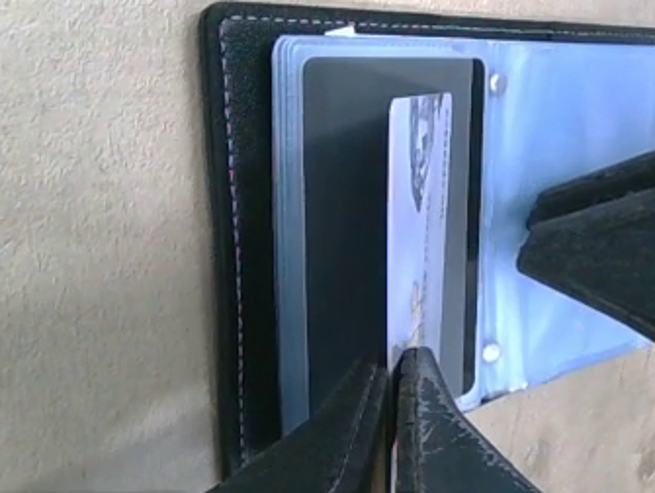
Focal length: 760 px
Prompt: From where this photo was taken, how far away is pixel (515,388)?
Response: 209 mm

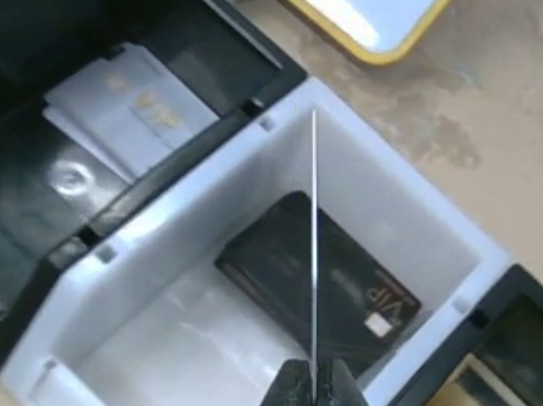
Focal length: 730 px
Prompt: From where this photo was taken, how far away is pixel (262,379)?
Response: 337 mm

